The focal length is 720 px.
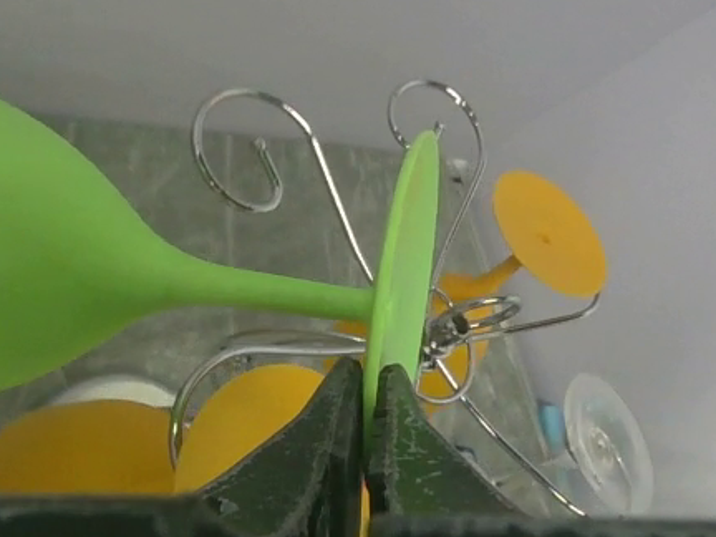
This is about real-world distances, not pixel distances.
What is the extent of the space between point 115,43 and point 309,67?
171 mm

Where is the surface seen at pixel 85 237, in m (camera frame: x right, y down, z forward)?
(-0.055, -0.006, 0.150)

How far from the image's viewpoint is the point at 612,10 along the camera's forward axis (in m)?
0.685

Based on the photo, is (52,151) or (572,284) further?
(572,284)

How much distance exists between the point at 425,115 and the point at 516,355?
1.015 ft

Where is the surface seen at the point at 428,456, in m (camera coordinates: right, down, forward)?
(0.009, 0.024, 0.090)

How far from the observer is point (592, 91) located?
830 mm

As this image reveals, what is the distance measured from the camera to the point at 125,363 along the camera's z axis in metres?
0.554

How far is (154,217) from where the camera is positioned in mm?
619

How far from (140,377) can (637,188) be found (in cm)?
56.8

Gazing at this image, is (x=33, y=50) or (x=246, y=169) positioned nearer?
(x=33, y=50)

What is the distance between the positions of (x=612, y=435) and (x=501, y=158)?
64.4 cm

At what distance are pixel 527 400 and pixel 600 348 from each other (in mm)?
107

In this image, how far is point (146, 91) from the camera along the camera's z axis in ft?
2.008

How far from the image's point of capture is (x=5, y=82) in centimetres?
54.6

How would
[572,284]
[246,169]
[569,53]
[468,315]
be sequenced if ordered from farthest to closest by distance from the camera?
[569,53] → [246,169] → [572,284] → [468,315]

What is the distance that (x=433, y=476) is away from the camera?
0.274ft

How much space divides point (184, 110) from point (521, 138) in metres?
0.444

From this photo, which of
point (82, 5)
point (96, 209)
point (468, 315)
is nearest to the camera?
point (96, 209)

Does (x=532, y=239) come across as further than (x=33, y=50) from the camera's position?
No

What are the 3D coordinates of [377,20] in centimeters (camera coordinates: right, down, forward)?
(1.7, -20.8, 60.5)

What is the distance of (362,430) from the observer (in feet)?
0.355

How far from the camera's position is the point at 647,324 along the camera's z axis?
79.3 centimetres
